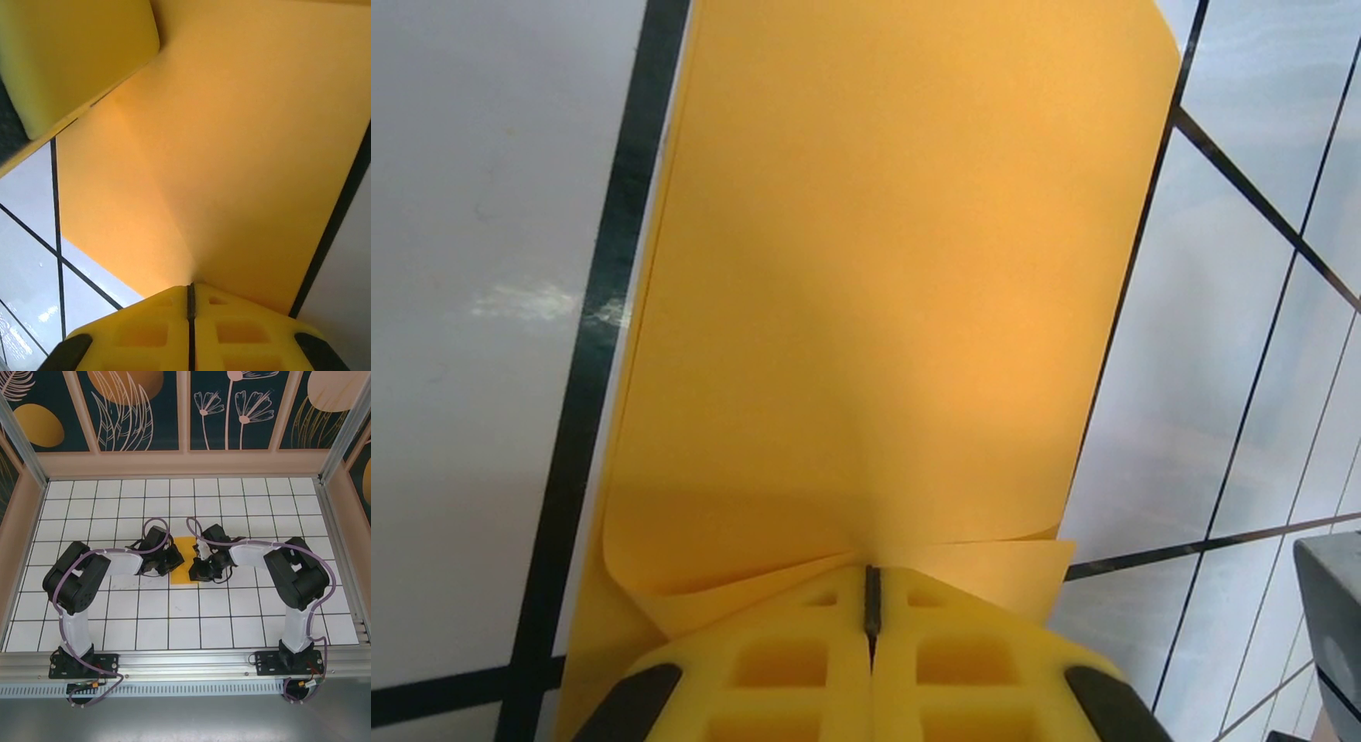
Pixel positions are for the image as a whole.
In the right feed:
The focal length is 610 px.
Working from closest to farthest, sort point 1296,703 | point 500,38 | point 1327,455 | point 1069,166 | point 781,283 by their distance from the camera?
point 500,38 < point 781,283 < point 1069,166 < point 1327,455 < point 1296,703

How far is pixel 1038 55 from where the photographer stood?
3.64 inches

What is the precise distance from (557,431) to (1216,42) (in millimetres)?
144

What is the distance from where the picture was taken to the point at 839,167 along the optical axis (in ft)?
0.244

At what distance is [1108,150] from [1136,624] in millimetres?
134

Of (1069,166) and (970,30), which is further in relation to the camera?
(1069,166)

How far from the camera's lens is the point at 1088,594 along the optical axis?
14.8 cm

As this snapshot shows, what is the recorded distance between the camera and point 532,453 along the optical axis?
0.195 feet

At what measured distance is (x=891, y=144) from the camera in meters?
0.078

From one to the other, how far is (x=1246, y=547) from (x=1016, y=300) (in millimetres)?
191

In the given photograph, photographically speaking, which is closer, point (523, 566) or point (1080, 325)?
point (523, 566)

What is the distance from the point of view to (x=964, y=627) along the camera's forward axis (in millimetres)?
72

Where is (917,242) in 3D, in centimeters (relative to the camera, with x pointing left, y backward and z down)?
(-0.8, -8.6, -1.8)

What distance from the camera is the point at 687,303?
0.216 feet

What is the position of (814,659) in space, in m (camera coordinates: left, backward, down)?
(0.006, -0.072, 0.033)

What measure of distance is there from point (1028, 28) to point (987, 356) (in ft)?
0.163

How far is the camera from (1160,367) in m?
0.145

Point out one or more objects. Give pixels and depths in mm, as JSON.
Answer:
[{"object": "paper", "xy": [895, 280], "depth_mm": 85}]
